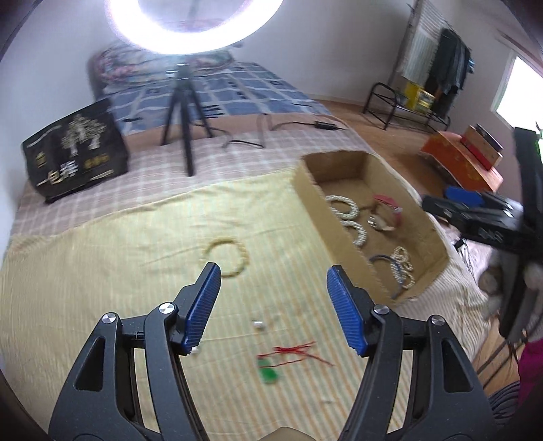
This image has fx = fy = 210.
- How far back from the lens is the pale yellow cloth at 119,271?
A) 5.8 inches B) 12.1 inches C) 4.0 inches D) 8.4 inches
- D)
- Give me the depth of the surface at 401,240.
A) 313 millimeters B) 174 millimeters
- A)
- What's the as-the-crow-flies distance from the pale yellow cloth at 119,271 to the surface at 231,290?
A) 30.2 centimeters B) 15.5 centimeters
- B)
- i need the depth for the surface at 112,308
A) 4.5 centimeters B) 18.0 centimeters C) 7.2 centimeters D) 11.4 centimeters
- B)
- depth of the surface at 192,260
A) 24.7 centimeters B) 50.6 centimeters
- A)
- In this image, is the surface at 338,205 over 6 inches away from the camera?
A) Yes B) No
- A)
